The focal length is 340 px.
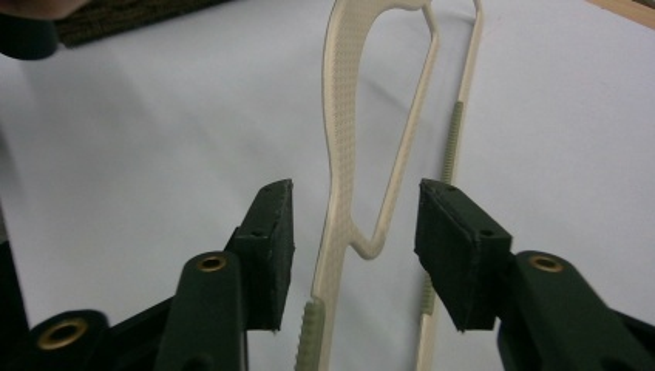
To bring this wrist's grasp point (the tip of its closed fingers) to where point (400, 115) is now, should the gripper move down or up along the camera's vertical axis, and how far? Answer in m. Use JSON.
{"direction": "up", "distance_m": 0.058}

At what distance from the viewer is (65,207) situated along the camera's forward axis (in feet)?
0.612

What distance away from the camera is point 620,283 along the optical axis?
16.7 centimetres

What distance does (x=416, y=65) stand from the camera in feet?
0.868

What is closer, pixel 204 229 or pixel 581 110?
pixel 204 229

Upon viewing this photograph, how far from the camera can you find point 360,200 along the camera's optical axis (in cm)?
19.3

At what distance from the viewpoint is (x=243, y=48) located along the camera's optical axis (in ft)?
0.899

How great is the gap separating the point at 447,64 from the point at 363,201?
0.150 meters

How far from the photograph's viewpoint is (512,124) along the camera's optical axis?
0.230 m

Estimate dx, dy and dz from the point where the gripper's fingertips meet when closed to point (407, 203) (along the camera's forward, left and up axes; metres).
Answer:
(0.080, -0.037, -0.001)

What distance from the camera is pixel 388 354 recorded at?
0.485 ft

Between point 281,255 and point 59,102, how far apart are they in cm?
24.4

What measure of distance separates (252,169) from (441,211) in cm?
14.0

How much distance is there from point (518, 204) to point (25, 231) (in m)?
0.273

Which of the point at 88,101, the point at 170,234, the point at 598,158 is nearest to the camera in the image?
the point at 170,234

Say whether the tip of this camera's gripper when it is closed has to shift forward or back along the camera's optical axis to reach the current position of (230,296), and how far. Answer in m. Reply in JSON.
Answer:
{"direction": "back", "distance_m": 0.052}

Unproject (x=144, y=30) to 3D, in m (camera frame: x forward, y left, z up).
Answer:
(0.286, 0.156, 0.134)

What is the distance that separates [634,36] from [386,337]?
0.344m

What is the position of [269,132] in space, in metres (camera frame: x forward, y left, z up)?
(0.222, 0.037, 0.036)

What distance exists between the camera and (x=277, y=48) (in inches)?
10.83

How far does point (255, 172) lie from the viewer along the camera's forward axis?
203mm

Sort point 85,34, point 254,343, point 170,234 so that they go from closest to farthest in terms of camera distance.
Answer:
point 254,343
point 170,234
point 85,34

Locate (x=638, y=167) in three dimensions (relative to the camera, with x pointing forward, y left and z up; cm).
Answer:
(21.0, -19.7, 1.2)

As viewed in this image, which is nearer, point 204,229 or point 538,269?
point 538,269

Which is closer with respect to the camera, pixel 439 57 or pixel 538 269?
pixel 538 269

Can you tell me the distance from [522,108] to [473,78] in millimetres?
43

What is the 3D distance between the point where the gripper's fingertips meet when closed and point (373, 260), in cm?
6.9
